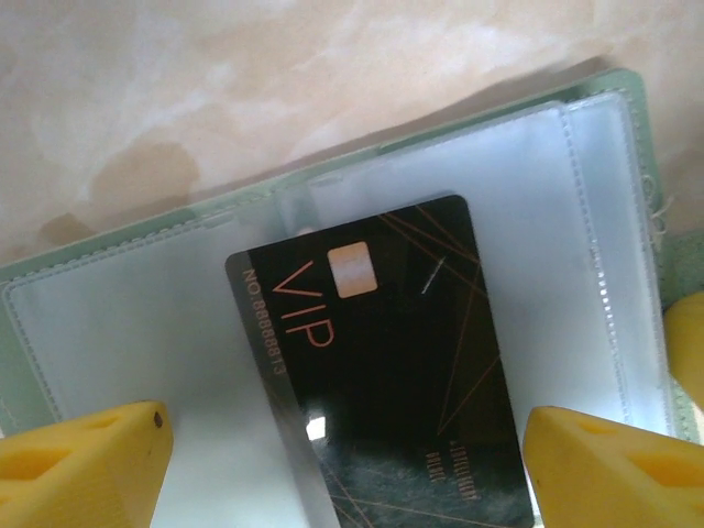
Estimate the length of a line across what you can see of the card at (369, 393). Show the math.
Physical span ≈ 5.3 cm
Edge pixels: (277, 419), (500, 357)
Apparent span = sqrt((500 - 277)^2 + (419 - 357)^2) = 231 px
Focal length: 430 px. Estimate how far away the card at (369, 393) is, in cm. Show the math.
Distance from the camera = focal length * physical span / apparent span = 430 * 5.3 / 231 = 9.9 cm
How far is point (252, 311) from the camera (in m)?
0.097
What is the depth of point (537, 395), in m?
0.103
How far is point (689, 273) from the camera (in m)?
0.106
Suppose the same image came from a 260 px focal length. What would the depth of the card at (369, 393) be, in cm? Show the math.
Distance from the camera = focal length * physical span / apparent span = 260 * 5.3 / 231 = 6.0 cm
